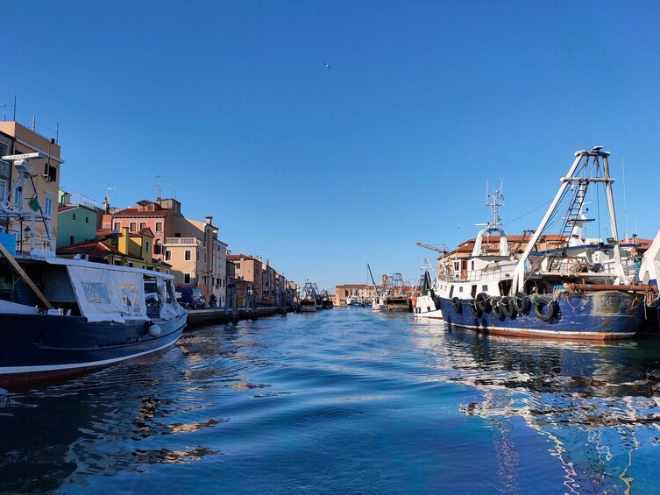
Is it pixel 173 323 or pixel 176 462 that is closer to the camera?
pixel 176 462

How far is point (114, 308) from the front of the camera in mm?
16723

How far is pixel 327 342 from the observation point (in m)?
29.9

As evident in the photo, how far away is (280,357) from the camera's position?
2178 cm

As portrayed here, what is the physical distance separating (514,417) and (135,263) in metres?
43.8

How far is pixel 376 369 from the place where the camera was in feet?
57.9

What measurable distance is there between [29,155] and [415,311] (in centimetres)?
6316

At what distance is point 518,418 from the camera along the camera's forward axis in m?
9.94

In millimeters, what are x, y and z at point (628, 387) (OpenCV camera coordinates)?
(8363, 3939, 13507)

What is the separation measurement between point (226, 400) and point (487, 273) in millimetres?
30217

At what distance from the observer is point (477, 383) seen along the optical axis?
564 inches

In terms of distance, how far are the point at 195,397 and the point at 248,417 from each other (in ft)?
9.04

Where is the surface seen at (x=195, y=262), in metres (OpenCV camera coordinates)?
(-16.99, 1.90, 60.62)

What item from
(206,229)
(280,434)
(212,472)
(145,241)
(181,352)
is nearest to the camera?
(212,472)

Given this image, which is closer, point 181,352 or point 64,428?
point 64,428

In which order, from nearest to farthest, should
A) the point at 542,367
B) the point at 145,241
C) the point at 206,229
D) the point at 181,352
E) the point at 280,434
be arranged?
the point at 280,434, the point at 542,367, the point at 181,352, the point at 145,241, the point at 206,229

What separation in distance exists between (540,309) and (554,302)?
104 centimetres

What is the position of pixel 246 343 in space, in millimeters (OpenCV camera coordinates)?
(-4911, 5688, 28238)

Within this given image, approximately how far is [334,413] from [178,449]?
12.1ft

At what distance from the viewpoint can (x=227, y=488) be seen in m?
6.45

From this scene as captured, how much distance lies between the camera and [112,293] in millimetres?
16988

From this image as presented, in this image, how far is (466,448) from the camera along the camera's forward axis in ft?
26.5

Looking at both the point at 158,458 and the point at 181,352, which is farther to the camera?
the point at 181,352
